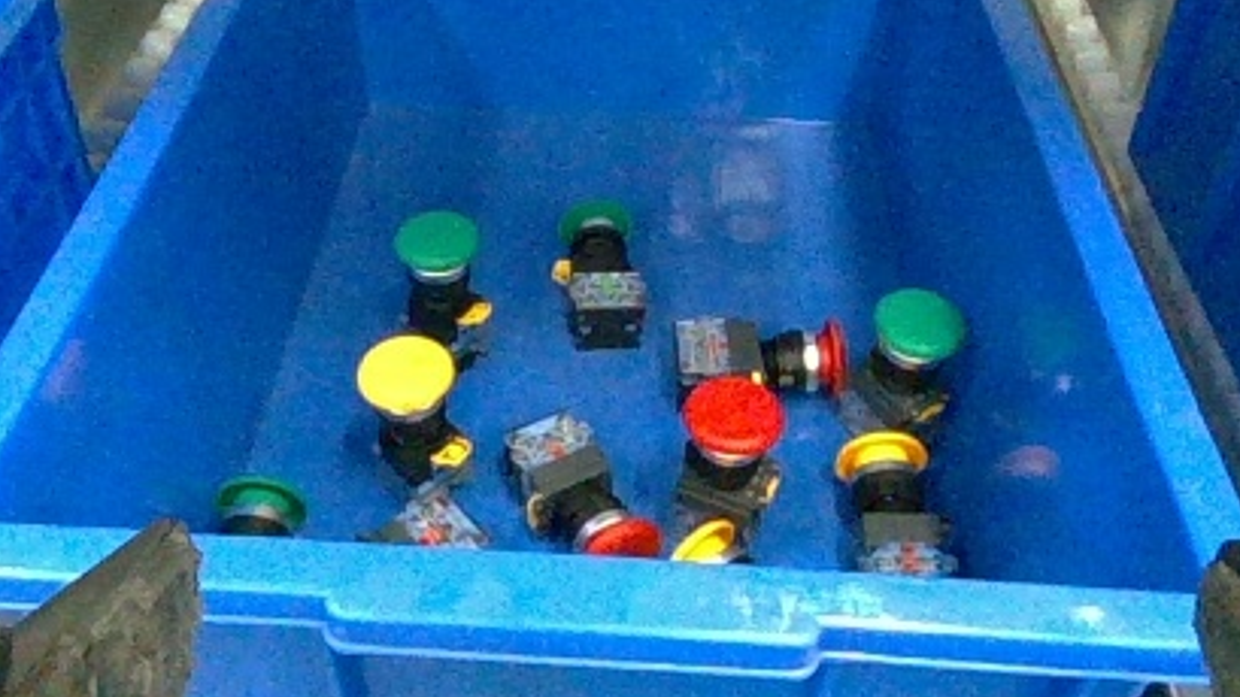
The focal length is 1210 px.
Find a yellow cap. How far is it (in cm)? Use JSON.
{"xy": [407, 374], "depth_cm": 52.0}
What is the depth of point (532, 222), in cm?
69.0
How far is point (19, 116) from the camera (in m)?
0.53
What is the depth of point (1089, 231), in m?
0.41
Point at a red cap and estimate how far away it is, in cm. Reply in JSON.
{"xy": [732, 416], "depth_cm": 49.4}
